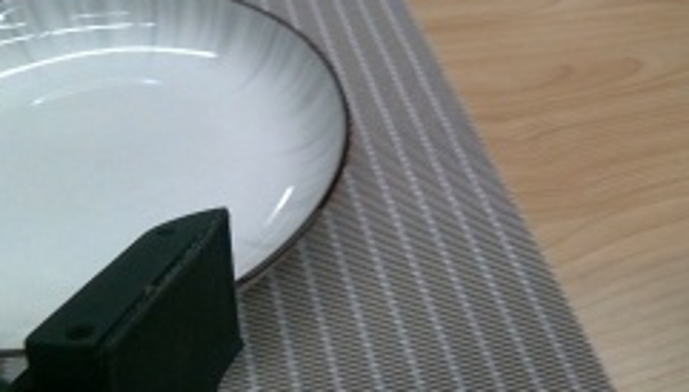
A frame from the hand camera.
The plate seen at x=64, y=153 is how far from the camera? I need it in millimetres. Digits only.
256
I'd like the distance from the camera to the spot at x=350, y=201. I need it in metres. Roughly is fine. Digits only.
0.25
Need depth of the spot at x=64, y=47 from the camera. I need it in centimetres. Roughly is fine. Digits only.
28
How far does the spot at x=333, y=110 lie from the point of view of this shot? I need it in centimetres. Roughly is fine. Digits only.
24
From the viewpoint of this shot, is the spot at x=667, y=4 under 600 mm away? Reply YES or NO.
YES
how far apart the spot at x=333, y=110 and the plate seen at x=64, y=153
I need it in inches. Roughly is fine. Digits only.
4
